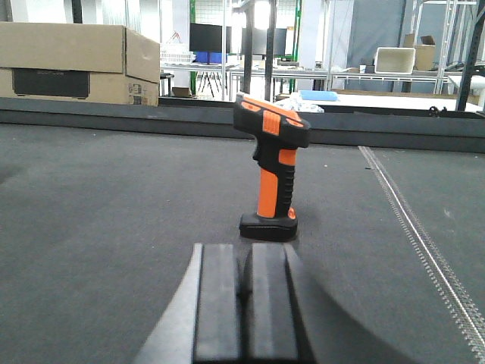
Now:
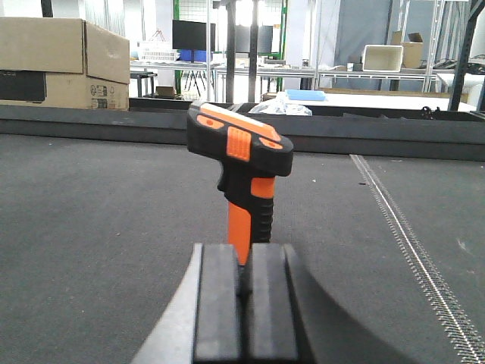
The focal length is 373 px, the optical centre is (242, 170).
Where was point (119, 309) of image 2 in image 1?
[179, 246]
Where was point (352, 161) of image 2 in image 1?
[360, 151]
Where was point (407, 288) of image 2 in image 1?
[398, 239]
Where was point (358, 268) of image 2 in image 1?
[360, 226]
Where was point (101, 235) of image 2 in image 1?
[155, 201]
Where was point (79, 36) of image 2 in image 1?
[120, 40]
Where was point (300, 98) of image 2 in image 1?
[313, 98]
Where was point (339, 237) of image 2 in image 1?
[346, 206]
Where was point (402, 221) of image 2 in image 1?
[399, 196]
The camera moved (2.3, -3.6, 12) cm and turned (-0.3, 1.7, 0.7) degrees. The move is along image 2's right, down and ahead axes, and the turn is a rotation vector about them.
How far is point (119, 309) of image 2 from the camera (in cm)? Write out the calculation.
Match in image 1: (179, 246)
Lens distortion: small
Corrected for the turn = (179, 246) rotated by (0.3, -1.7, -0.7) degrees = (169, 245)
Disparity in y = 245 - 309 = -64 px
Pixels from centre = 245 - 170 = 75 px
Depth = (focal length * move down - pixels from centre * move ahead) / disparity = (373 * (-3.6) - 75 * 12) / (-64) = (-1342.8 - 900) / (-64) = -2242.8 / (-64) = 35.0 cm
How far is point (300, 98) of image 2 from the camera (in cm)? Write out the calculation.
Match in image 1: (313, 98)
Lens distortion: small
Corrected for the turn = (313, 98) rotated by (0.3, -1.7, -0.7) degrees = (301, 96)
Disparity in y = 96 - 98 = -2 px, too small to triangulate
Estimated depth ≈ 222.7 cm
